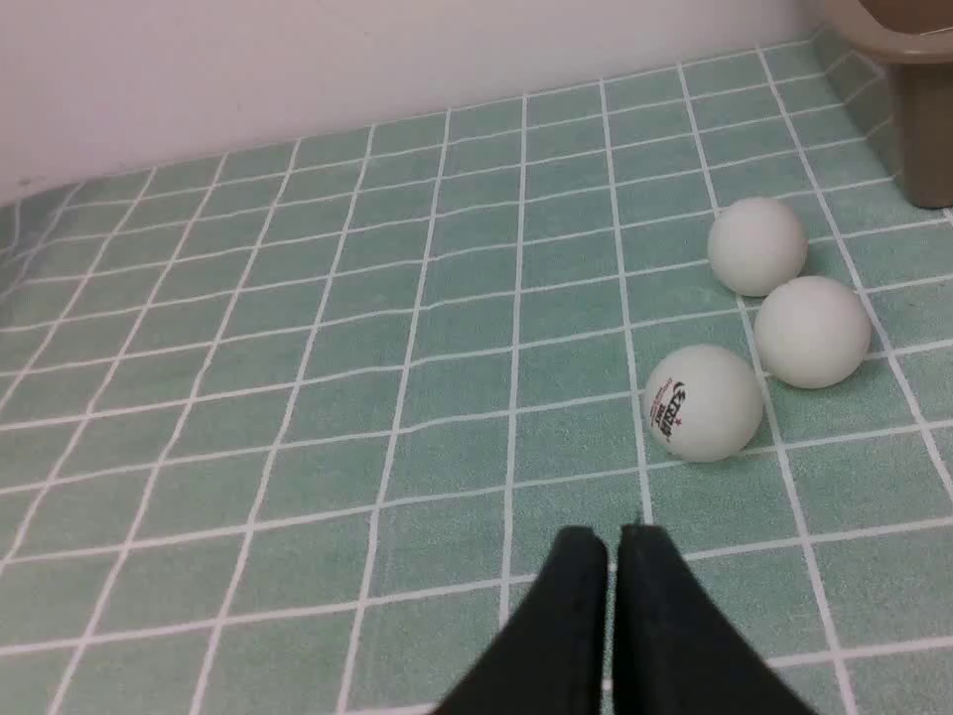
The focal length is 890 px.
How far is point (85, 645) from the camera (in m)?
0.292
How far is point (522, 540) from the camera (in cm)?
29.7
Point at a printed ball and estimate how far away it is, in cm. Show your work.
Position in the image: (702, 403)
Endpoints: (694, 344), (713, 461)
Span in the image = √((713 - 694)² + (461 - 344)²) = 119 px
True span ≈ 4.0 cm
Depth = focal length · true span / span in the image = 890 · 4.0 / 119 = 29.9 cm
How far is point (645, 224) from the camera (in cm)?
42.8
